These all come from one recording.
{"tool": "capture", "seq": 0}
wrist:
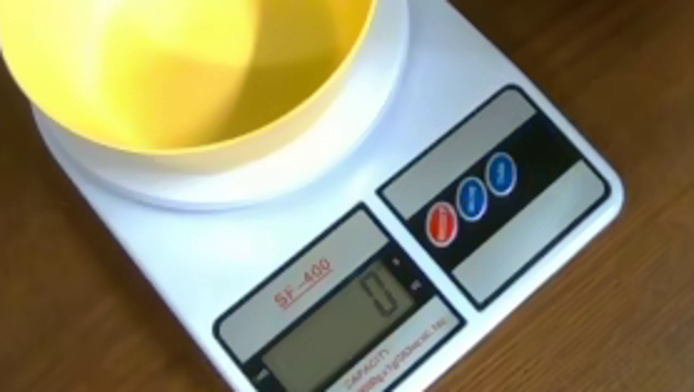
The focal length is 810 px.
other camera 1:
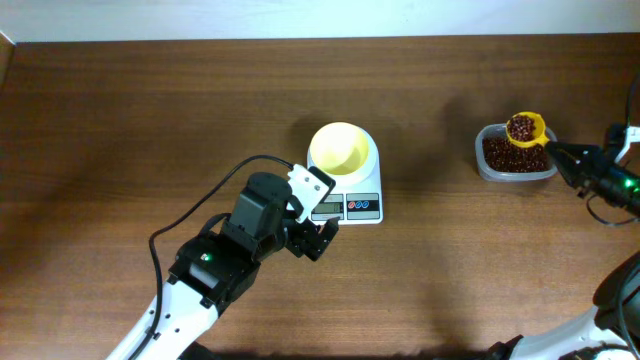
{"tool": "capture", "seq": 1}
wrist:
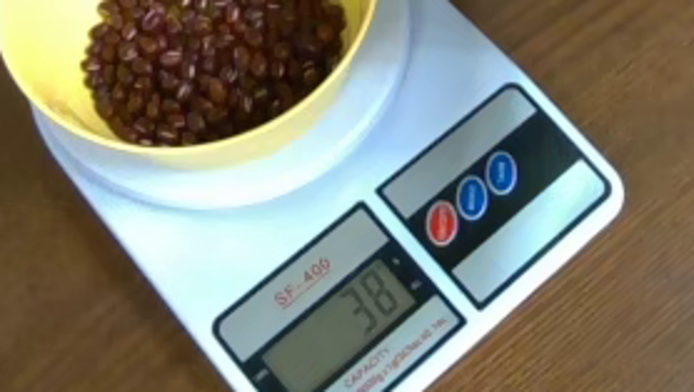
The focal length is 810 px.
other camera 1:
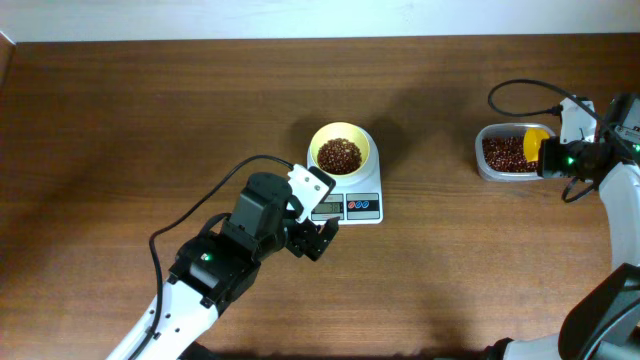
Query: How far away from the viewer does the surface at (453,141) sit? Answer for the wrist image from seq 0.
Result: Approximately 29 centimeters
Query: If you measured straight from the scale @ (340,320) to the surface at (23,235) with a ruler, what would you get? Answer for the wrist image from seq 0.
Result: Approximately 13 centimeters
